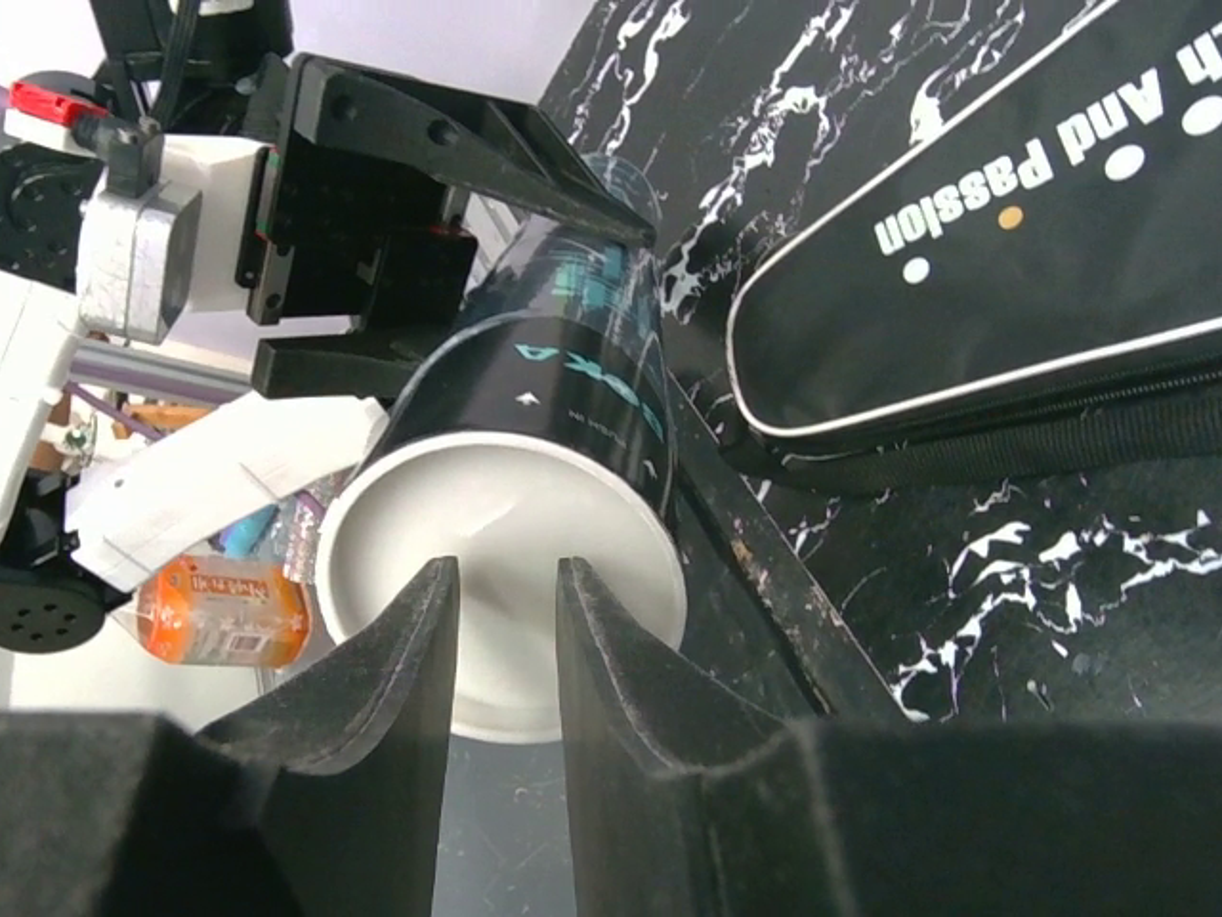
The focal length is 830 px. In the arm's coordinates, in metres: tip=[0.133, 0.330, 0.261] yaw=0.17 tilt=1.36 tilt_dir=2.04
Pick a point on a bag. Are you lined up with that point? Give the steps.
Bag: at (988, 333)
Going straight down, the gripper lands at: (1079, 664)
Offset right in the image ≈ 0.000 m
Offset up in the image ≈ 0.124 m
Image right, in the arm's axes = (cos(yaw), sin(yaw)) = (cos(0.17), sin(0.17)) = (0.986, 0.169)
Image up, in the arm's axes = (-sin(yaw), cos(yaw)) = (-0.169, 0.986)
Move = offset right × image right + offset up × image up = 0.000 × (0.986, 0.169) + 0.124 × (-0.169, 0.986) = (-0.021, 0.122) m
Goal = tip + move = (0.133, 0.330) + (-0.021, 0.122) = (0.112, 0.452) m
Distance to move = √((-0.021)² + 0.122²) = 0.124 m
Lined up (within 0.02 m)? 0.124 ≥ 0.02, so no
